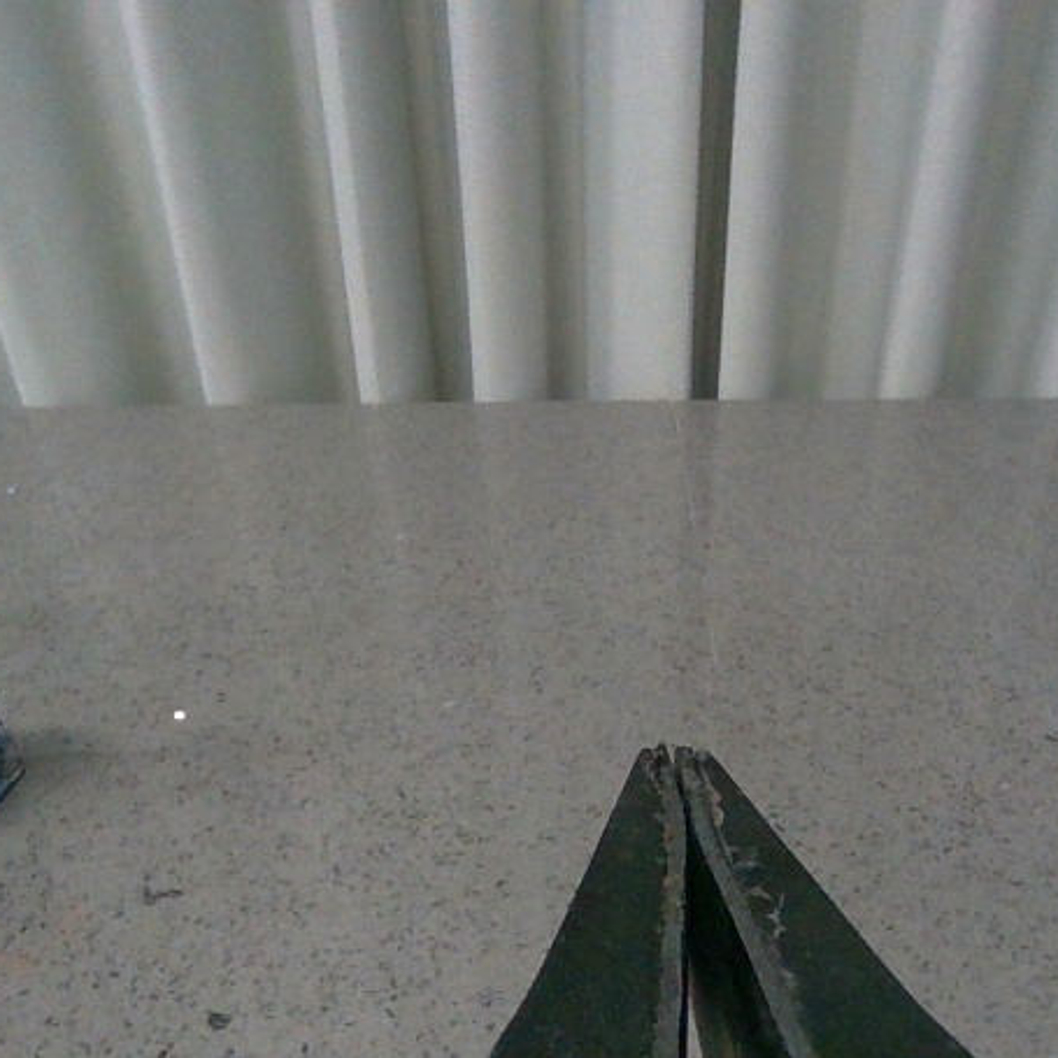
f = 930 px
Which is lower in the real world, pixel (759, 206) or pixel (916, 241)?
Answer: Pixel (916, 241).
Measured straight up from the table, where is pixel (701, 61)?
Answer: Approximately 21.8 cm.
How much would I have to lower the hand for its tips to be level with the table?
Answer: Approximately 17.0 cm.
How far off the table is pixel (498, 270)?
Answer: Approximately 9.3 cm.
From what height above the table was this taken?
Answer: Approximately 24.1 cm.
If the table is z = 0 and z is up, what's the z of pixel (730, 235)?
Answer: Approximately 11.4 cm.
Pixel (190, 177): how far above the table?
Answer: Approximately 15.5 cm.
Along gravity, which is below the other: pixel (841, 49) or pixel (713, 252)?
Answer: Pixel (713, 252).
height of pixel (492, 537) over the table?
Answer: Approximately 0.0 cm.
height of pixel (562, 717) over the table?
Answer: Approximately 0.0 cm.
